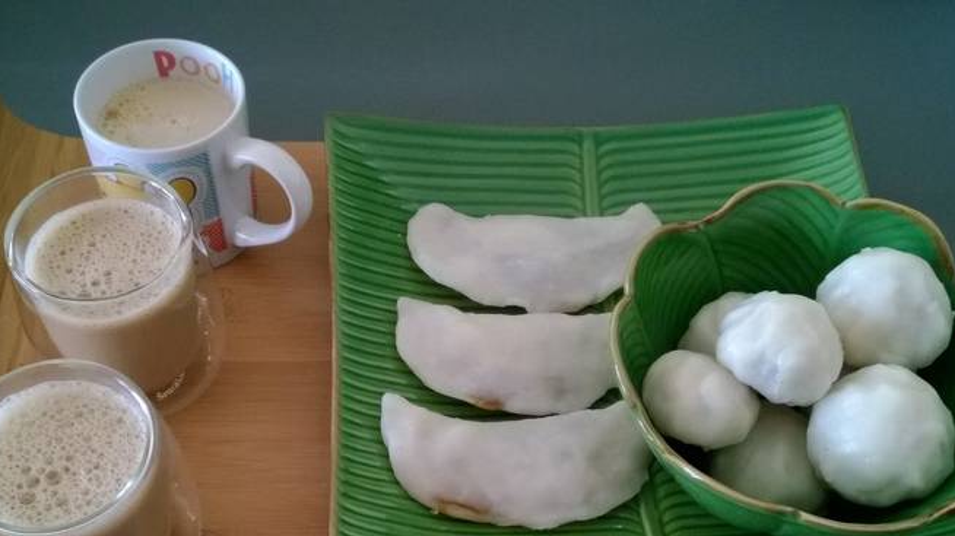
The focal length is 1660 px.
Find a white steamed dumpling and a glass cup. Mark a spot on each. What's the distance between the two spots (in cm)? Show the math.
White steamed dumpling: pixel (882, 437), depth ≈ 67.3 cm
Glass cup: pixel (135, 308), depth ≈ 71.6 cm
Difference in the image plane ≈ 31.6 cm
Depth difference = 71.6 - 67.3 = 4.3 cm
Total distance = √(difference in the image plane² + depth difference²) = √(31.6² + 4.3²) = 31.9 cm
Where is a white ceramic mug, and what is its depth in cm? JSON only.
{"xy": [197, 158], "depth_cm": 74.7}
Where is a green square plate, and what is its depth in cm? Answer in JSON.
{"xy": [647, 527], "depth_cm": 73.0}
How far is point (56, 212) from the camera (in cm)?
73.7
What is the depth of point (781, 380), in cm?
68.6
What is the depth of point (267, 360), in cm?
77.5
